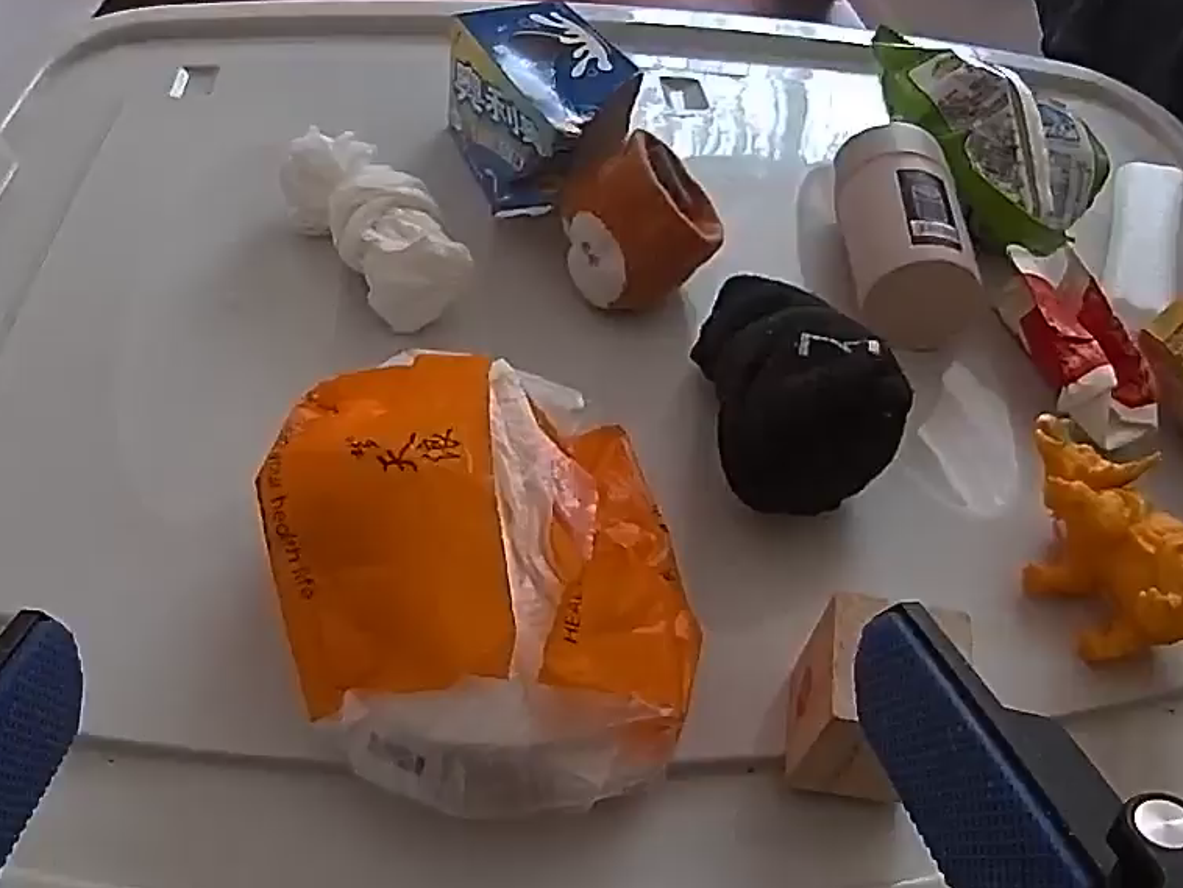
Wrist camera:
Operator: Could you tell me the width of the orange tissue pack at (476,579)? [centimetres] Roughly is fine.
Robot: 9cm
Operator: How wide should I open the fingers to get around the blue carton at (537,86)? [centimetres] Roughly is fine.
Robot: 7cm
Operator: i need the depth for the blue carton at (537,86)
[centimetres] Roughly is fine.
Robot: 32cm
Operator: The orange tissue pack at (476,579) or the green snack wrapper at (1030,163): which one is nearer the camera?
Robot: the orange tissue pack
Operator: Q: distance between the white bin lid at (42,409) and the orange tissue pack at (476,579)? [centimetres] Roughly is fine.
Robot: 16cm
